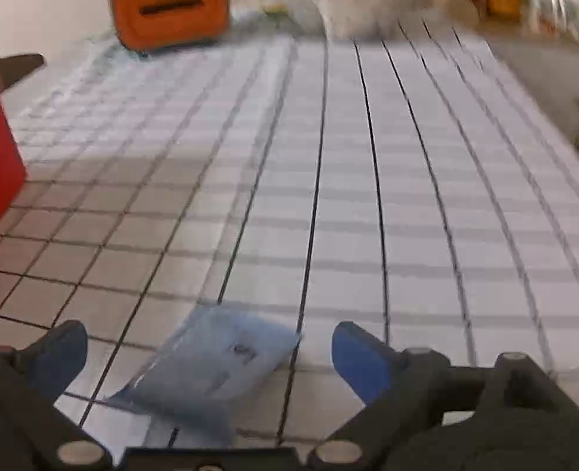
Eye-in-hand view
Let me know the depth of the spot at pixel (x=25, y=185). Give it in cm. Just the number.
=> 35.0
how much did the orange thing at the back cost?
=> Can't tell its price from the photo.
What's the distance between the spot at pixel (x=90, y=355) and the pale blue flat sachet seen at (x=214, y=368), in cm? Just the number.
=> 6.9
If I drew a straight line from the spot at pixel (x=367, y=165) to the spot at pixel (x=214, y=262), how long would it be, in cm? Just the number.
=> 15.7
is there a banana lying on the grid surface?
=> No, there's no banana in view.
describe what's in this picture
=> A pale blue packet lies between the gripper's fingers on a white surface with a dark grid pattern, with a red object at the left edge and blurry items including an orange one in the background.
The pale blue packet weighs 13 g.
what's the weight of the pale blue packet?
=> 13 g
